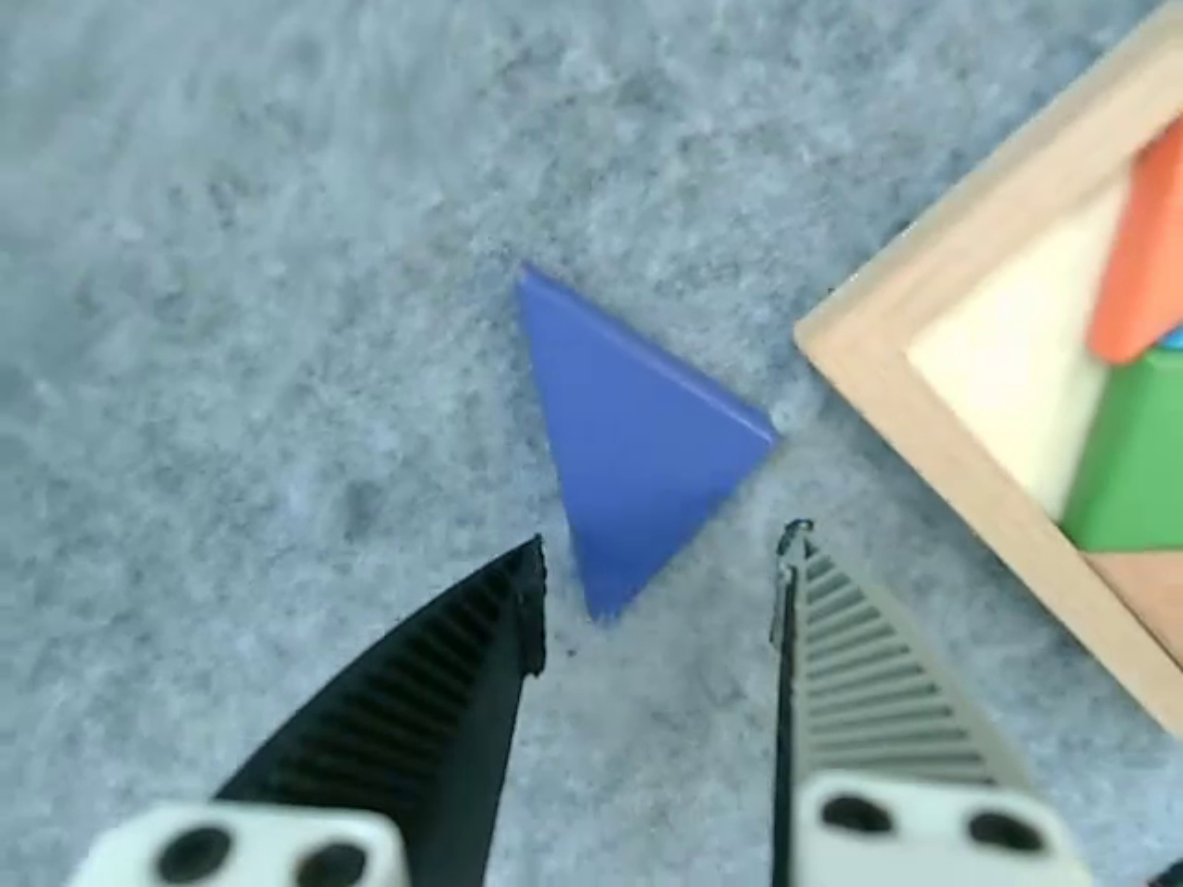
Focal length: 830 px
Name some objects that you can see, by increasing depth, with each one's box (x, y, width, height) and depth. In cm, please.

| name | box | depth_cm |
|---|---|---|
| orange puzzle block | [1089, 118, 94, 246] | 11.4 |
| blue triangle block | [518, 266, 258, 351] | 12.3 |
| wooden puzzle tray | [795, 2, 388, 733] | 12.4 |
| green puzzle block | [1061, 347, 122, 204] | 12.9 |
| orange puzzle block | [1089, 551, 94, 112] | 13.9 |

